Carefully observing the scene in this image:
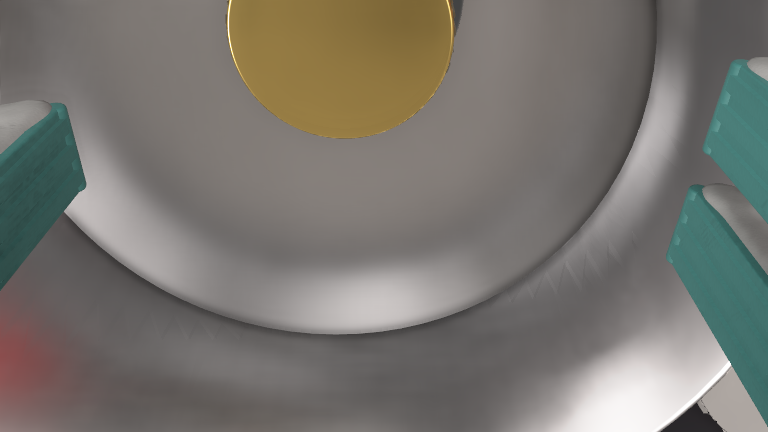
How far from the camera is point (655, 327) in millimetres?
251

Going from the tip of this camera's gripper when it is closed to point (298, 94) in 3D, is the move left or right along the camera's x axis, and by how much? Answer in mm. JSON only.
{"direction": "left", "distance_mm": 24}

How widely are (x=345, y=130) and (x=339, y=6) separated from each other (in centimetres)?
3.5

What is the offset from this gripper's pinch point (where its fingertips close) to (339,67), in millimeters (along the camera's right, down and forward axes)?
(-12, -27, 46)

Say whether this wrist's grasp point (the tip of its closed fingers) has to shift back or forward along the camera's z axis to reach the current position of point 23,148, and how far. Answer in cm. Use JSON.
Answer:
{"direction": "back", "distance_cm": 1.9}

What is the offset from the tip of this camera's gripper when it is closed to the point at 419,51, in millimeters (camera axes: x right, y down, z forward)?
(9, -31, 43)

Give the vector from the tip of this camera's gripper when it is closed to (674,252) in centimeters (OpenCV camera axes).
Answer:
(5.9, 2.0, 0.7)

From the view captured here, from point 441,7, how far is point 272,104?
0.052 metres

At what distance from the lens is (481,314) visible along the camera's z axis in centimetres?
33.5

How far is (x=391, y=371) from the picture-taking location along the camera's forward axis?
1.088ft

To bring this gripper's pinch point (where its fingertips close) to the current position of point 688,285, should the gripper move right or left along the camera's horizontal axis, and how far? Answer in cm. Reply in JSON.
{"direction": "right", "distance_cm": 5.9}

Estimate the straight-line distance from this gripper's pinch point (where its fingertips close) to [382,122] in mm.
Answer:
57

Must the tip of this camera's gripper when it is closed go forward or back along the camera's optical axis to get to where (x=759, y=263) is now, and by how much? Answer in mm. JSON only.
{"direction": "back", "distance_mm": 19}

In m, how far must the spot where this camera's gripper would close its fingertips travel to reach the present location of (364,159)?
0.165

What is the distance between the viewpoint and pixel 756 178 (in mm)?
108

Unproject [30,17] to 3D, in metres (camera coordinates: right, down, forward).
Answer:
(-0.139, -0.078, 0.260)

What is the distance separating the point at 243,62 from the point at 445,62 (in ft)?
0.175

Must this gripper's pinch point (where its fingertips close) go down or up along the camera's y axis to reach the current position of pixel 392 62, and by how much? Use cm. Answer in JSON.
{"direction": "up", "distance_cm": 2.9}

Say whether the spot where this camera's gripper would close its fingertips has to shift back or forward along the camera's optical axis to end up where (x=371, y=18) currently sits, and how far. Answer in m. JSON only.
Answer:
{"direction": "forward", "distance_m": 0.039}

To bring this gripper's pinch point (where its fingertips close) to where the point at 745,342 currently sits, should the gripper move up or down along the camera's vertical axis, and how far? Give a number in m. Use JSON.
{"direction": "down", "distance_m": 0.033}
